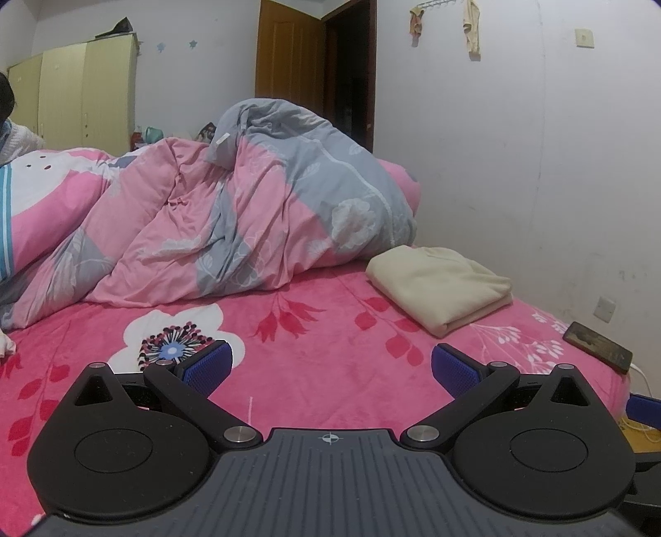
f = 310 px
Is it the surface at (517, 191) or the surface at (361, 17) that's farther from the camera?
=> Farther: the surface at (361, 17)
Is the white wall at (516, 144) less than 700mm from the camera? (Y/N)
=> N.
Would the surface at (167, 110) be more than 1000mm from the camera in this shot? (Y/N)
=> Y.
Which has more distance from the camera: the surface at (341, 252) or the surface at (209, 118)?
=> I'd go with the surface at (209, 118).
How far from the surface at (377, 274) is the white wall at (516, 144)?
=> It's about 1013mm.
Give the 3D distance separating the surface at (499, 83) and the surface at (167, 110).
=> Close to 2243mm.
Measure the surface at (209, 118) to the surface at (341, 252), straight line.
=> Roughly 2074mm in a straight line.
